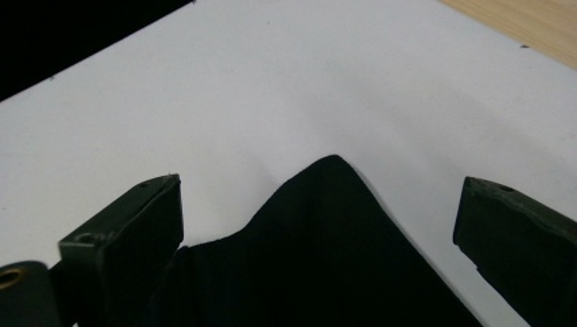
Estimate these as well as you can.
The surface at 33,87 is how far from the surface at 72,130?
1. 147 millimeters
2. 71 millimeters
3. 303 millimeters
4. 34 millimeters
2. 71 millimeters
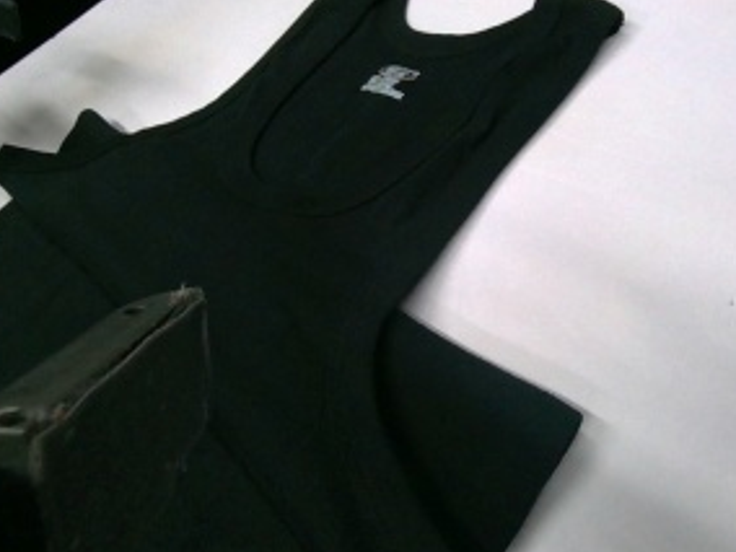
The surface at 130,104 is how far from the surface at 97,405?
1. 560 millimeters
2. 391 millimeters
2. 391 millimeters
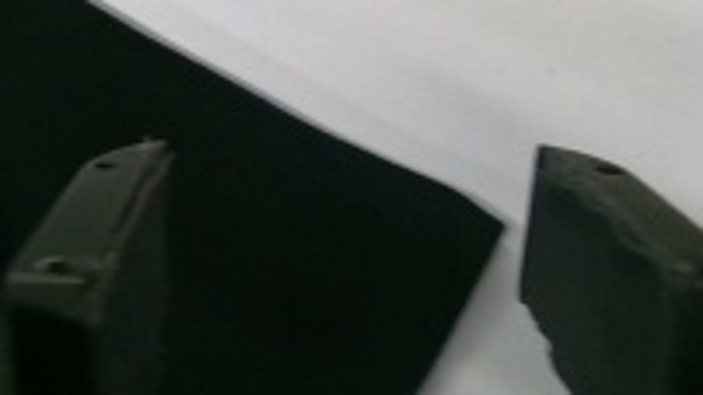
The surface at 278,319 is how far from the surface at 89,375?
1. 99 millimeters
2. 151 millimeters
1. 99 millimeters
